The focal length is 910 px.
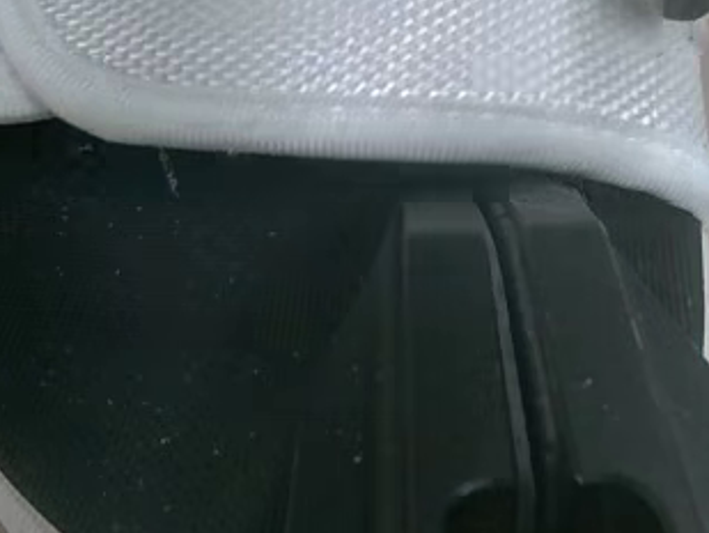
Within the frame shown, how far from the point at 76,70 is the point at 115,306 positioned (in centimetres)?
2.7

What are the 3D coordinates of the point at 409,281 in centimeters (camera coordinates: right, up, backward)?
(0.4, -0.1, -6.7)

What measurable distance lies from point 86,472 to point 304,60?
1.91 inches

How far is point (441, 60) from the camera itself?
9.4 cm

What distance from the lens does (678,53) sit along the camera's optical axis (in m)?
0.10

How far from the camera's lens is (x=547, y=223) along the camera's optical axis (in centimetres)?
7.1

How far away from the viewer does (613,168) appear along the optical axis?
9.5 centimetres

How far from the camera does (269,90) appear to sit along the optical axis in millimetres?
93

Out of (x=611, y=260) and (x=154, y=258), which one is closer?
(x=611, y=260)

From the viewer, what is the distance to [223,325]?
9.9cm

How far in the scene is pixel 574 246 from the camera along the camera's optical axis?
68 millimetres

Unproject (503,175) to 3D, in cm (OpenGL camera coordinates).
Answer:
(1.6, 1.0, -9.4)

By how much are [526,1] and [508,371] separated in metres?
0.05

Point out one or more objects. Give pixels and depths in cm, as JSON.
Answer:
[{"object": "sole", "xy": [125, 375], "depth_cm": 10.0}]

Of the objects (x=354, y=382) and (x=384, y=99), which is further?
(x=384, y=99)

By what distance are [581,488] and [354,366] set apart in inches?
0.69

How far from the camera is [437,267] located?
0.221ft
